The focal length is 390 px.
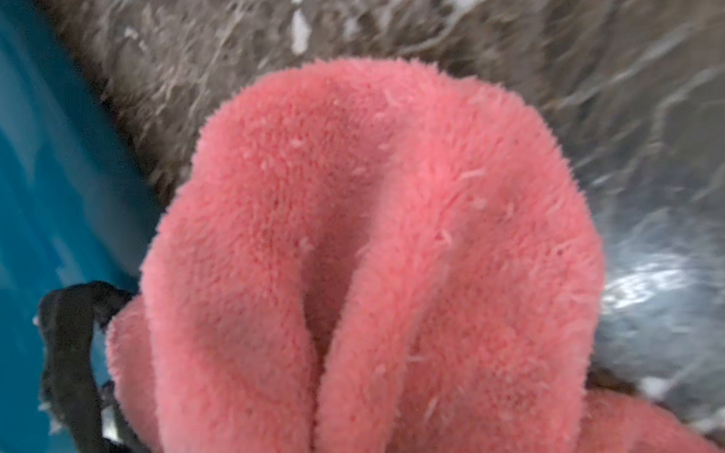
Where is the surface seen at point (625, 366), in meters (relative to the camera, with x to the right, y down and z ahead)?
(0.073, 0.037, 0.117)

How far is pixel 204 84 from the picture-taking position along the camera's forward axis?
0.433ft

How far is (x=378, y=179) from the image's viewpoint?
0.087 meters

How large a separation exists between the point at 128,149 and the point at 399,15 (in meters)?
0.112

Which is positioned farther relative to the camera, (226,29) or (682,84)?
(226,29)

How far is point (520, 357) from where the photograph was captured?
89mm

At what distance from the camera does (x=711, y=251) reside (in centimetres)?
10.6

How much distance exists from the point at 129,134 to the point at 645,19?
0.164 m

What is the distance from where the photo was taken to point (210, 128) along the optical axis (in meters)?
0.084

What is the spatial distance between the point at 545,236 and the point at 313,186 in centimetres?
5.0

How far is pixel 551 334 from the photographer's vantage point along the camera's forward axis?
8.7 cm

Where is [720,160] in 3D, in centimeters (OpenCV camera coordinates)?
(8.4, -1.4, 10.2)

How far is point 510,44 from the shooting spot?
0.107m

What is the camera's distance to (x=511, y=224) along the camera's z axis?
8.6 centimetres

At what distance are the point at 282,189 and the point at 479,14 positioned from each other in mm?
69

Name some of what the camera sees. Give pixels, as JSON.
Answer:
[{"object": "cloth", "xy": [366, 292]}]

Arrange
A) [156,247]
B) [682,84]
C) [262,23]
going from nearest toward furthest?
[156,247]
[682,84]
[262,23]

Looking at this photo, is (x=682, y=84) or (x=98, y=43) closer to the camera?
(x=682, y=84)
